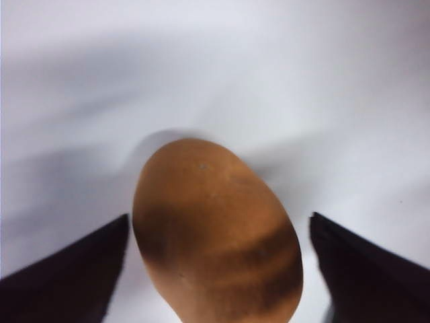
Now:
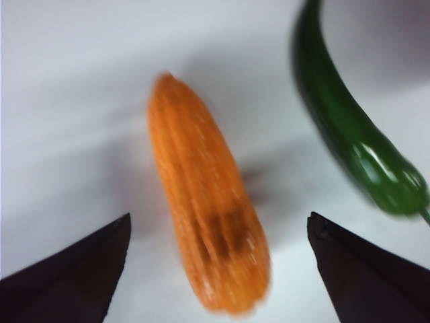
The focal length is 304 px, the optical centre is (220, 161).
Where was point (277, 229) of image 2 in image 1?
out of view
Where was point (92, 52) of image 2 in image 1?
out of view
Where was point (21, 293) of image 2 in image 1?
on the gripper
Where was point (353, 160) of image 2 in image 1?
out of view
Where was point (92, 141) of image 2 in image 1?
out of view
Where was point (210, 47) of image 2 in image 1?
out of view
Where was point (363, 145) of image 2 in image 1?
out of view
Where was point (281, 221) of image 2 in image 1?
out of view
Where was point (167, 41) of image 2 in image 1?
out of view
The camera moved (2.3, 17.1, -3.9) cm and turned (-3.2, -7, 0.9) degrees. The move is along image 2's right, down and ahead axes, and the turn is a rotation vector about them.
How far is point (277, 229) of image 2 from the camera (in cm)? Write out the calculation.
Same point in image 1: out of view, so can't triangulate
Estimated depth ≈ 21.1 cm
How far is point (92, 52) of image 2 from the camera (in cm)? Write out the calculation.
Same point in image 1: out of view, so can't triangulate
Estimated depth ≈ 21.2 cm
